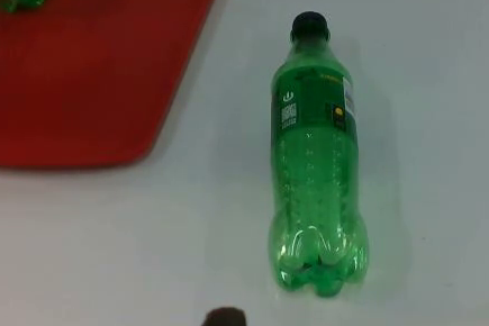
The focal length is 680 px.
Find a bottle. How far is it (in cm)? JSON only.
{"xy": [318, 236], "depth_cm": 41.7}
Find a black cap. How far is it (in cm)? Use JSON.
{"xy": [308, 24], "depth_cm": 54.6}
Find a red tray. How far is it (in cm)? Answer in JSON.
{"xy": [69, 82], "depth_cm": 57.8}
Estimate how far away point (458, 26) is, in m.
0.59
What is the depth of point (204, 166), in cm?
51.2
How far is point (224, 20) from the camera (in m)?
0.62
